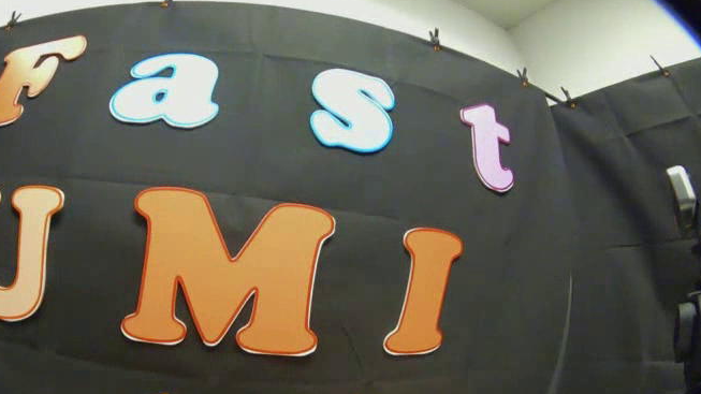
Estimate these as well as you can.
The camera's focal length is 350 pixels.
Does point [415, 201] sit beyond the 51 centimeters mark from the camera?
yes
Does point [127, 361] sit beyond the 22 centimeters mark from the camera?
yes
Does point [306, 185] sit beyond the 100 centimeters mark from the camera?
no
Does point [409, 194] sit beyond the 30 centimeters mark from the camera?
yes
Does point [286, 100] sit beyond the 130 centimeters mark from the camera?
no
